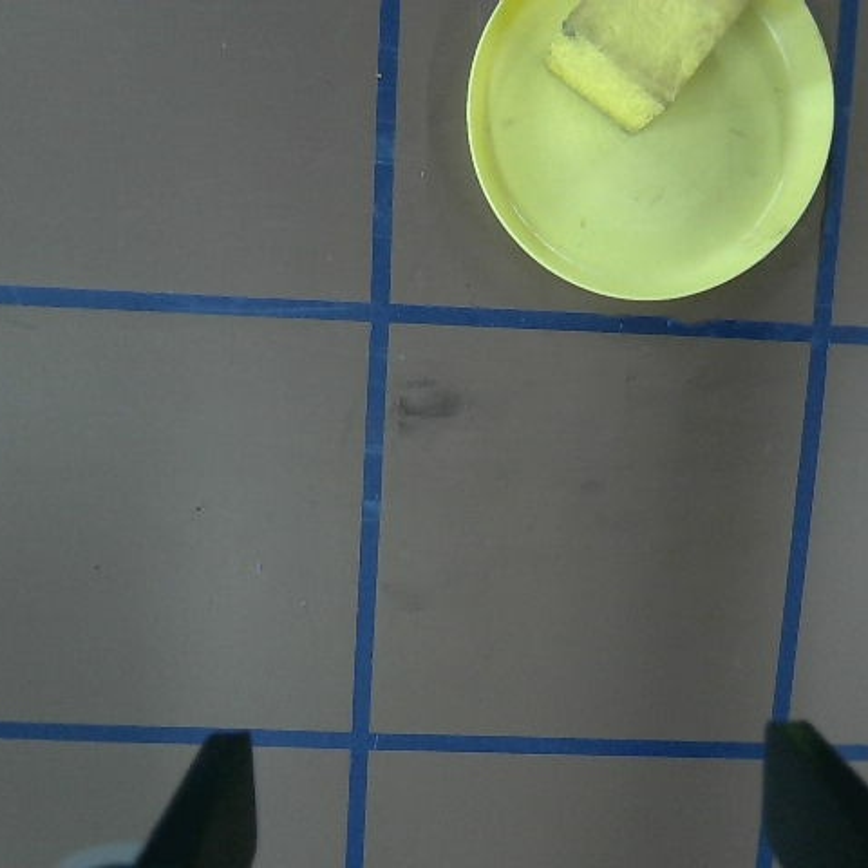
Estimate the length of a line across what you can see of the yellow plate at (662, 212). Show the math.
Real span ~ 18.1 cm
Edge pixels: (471, 150), (827, 150)
Span in pixels = 827 - 471 = 356 px
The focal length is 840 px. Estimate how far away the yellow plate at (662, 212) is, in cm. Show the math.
Depth = focal length * real span / span in pixels = 840 * 18.1 / 356 = 42.7 cm
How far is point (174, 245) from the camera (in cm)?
43.2
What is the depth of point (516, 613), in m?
0.462
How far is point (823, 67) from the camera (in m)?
0.417
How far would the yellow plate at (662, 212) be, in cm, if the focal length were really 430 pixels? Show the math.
Depth = focal length * real span / span in pixels = 430 * 18.1 / 356 = 21.9 cm
